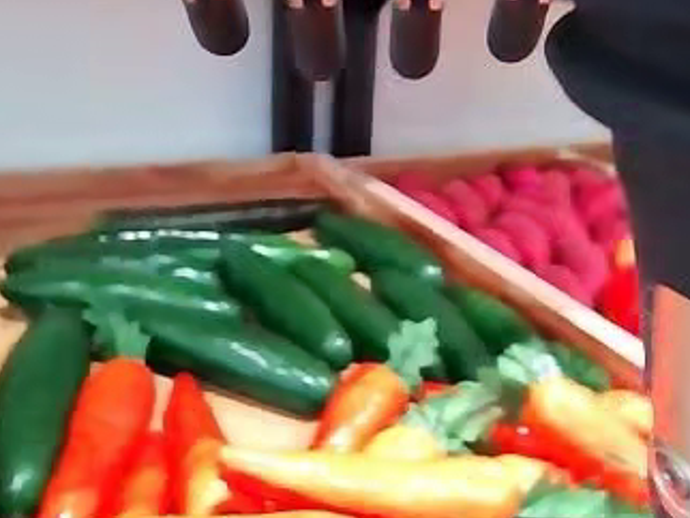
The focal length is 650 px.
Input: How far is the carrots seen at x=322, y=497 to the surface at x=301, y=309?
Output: Somewhere around 0.195 m.
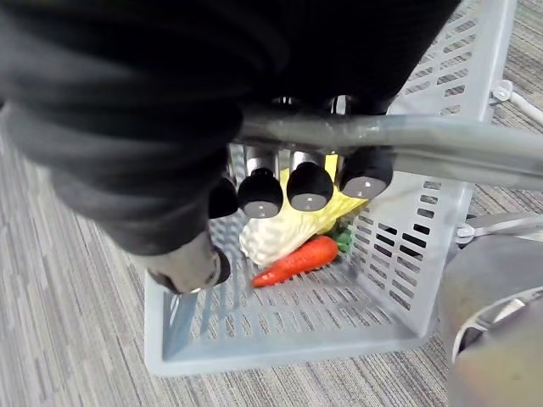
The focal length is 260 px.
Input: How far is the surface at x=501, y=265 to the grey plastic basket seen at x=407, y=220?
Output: Somewhere around 0.109 m.
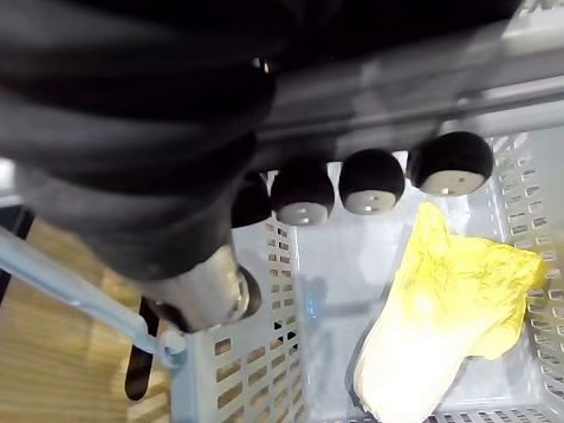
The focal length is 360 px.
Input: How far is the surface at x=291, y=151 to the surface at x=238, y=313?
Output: Somewhere around 0.047 m.
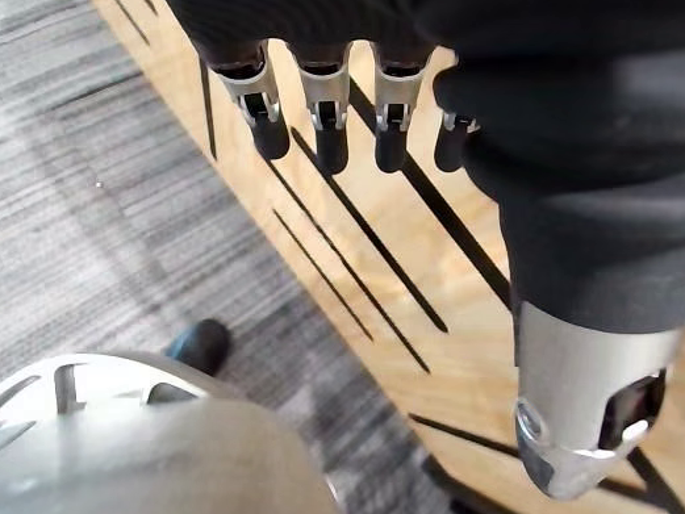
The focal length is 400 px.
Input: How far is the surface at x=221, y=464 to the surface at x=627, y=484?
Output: Somewhere around 0.237 m.
